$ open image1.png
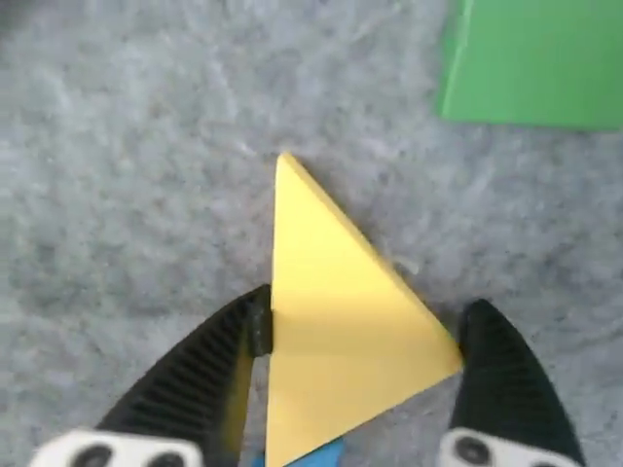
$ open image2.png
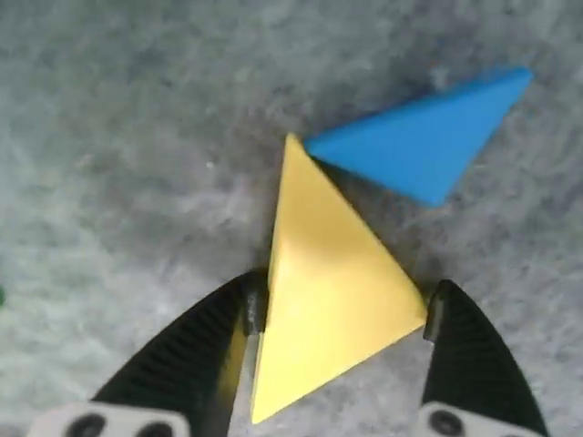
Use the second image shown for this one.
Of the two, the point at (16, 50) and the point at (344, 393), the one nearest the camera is the point at (16, 50).
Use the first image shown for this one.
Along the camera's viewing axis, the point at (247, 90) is 9.3 cm out.
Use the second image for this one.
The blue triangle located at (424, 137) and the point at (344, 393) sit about 9.8 cm from each other.
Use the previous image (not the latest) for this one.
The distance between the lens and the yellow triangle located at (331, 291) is 10.5 cm.
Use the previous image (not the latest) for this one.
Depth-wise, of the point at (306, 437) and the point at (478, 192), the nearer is the point at (478, 192).
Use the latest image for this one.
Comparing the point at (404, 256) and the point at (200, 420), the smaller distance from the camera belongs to the point at (200, 420).
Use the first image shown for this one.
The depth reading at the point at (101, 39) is 8.9 cm.
